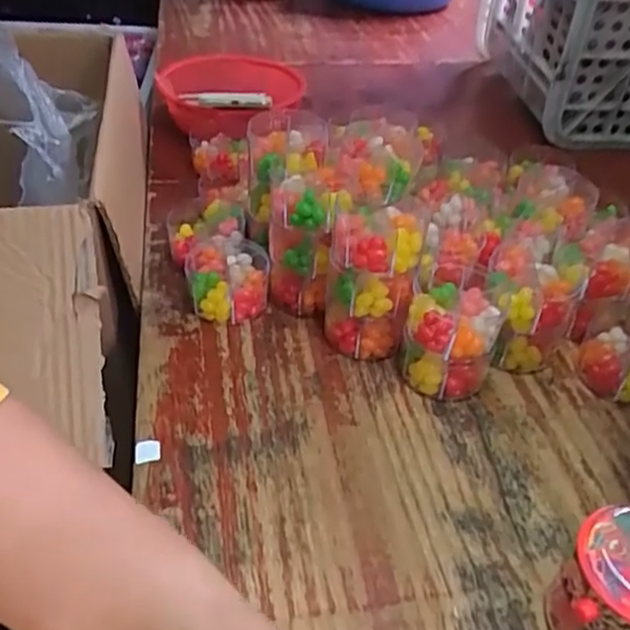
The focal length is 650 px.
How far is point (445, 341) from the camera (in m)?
0.451
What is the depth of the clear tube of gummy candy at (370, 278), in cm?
49.0
